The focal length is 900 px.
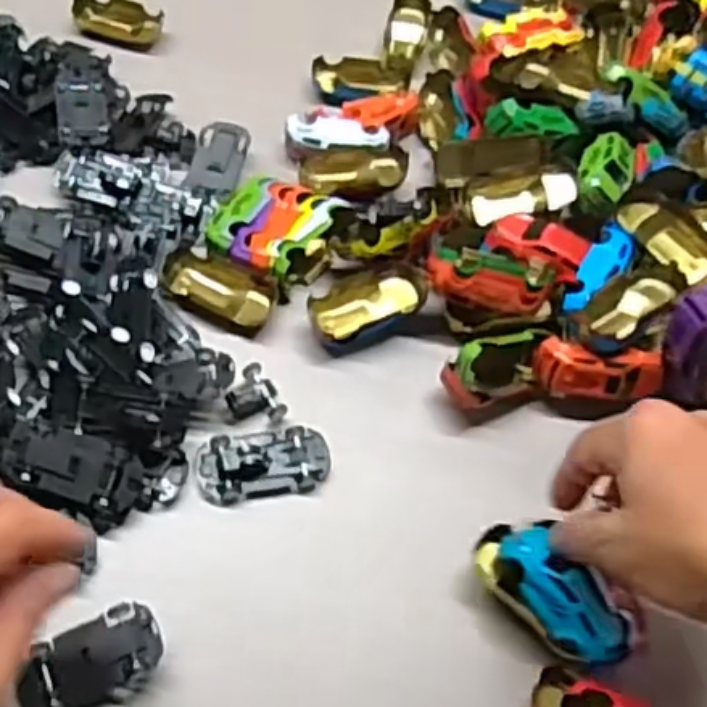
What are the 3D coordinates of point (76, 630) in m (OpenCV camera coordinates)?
(-0.123, 0.122, 0.388)

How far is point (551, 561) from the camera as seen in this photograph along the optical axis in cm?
41.6

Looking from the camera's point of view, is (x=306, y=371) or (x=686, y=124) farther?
(x=686, y=124)

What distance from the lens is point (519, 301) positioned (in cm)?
49.3

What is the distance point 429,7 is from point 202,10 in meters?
0.159

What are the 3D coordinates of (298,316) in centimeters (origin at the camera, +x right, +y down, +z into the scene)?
(-3.2, -2.1, 50.3)

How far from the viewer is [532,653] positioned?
41.5cm

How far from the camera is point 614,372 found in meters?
0.483

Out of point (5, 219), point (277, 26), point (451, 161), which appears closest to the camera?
point (5, 219)

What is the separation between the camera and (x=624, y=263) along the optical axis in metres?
0.514

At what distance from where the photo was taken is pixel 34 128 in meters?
0.532

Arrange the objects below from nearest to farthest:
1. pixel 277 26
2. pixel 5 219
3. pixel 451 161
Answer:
pixel 5 219
pixel 451 161
pixel 277 26

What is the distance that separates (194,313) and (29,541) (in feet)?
0.690

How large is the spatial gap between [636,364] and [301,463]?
178 millimetres

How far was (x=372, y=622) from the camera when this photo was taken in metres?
0.425

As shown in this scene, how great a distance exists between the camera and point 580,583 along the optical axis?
41.3 cm

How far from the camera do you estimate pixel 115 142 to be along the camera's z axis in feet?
1.720

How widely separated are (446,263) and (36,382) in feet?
0.728

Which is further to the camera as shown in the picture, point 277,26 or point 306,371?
point 277,26

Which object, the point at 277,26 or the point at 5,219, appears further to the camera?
the point at 277,26

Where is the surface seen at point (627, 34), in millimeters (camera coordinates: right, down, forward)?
(176, -211, 627)

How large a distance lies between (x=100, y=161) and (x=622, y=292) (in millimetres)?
300

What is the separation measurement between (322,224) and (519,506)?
0.181 meters
